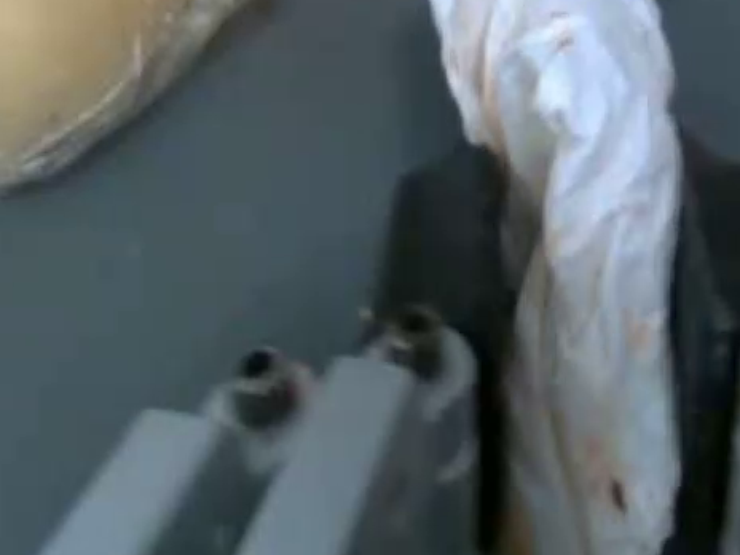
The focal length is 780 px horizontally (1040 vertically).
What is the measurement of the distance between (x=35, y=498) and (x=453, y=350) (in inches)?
2.43

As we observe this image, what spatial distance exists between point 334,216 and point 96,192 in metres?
0.040

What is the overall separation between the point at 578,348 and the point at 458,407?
1.9cm

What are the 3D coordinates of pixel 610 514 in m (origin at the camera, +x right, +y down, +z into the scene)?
(0.028, 0.021, 0.090)

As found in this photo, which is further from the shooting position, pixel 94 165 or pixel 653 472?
pixel 94 165

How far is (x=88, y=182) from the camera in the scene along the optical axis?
13.6cm

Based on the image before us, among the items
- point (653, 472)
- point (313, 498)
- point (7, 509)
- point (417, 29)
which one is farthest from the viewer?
point (417, 29)

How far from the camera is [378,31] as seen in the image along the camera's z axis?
0.141m

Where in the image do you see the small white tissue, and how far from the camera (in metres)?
(570, 230), 0.091 metres

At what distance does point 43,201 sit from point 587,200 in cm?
9.0

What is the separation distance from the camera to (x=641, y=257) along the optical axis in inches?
3.55

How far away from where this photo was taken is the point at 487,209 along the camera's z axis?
3.82 inches

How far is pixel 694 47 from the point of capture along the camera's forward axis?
0.127m

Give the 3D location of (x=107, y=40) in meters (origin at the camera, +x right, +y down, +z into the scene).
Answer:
(-0.043, -0.030, 0.137)

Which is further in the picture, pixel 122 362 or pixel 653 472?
pixel 122 362

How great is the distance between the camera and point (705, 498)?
0.289ft

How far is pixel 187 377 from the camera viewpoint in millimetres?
116

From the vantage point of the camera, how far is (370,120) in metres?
0.132
